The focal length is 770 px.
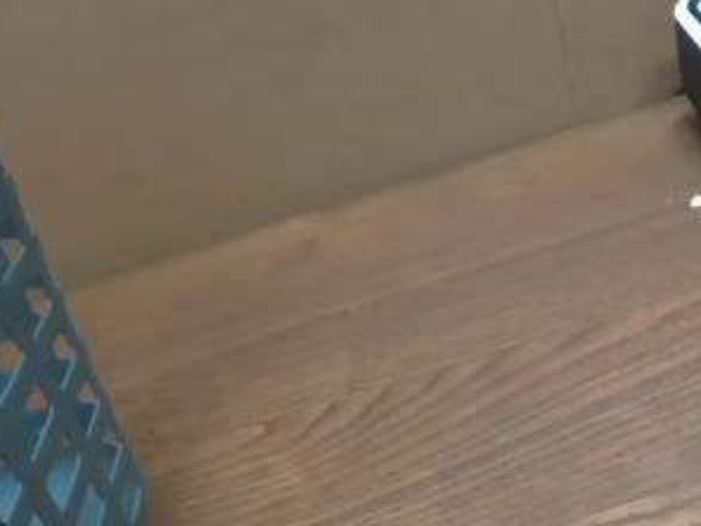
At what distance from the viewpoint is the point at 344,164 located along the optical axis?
0.64 m

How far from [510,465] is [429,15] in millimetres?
375

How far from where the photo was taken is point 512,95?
610 millimetres

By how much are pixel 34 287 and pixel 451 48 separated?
401mm

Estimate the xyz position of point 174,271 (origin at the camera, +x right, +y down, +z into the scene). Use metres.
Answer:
(-0.139, 0.007, 0.623)

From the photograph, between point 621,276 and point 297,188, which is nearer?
point 621,276

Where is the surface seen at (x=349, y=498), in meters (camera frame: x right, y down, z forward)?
(0.000, 0.105, 0.344)

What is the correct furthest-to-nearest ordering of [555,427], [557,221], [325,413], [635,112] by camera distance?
[635,112] > [557,221] > [325,413] > [555,427]

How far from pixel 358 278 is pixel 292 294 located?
47 millimetres

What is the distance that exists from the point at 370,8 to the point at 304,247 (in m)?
0.19

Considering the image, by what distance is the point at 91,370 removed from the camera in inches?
12.06

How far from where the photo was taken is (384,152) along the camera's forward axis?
63.2 cm

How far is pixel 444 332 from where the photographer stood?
43.1cm

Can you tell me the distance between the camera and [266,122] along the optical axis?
2.038ft

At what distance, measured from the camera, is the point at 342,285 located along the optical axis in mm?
516

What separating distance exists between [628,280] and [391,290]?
0.15 metres

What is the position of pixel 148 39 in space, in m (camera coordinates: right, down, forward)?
(-0.151, -0.168, 0.592)

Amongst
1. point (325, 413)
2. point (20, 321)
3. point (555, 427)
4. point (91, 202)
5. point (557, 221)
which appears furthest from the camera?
point (91, 202)

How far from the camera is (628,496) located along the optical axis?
0.965ft

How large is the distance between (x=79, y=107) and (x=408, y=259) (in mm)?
295

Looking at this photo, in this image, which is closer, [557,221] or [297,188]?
[557,221]

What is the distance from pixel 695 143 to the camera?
52.5 centimetres

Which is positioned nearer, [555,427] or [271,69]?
[555,427]
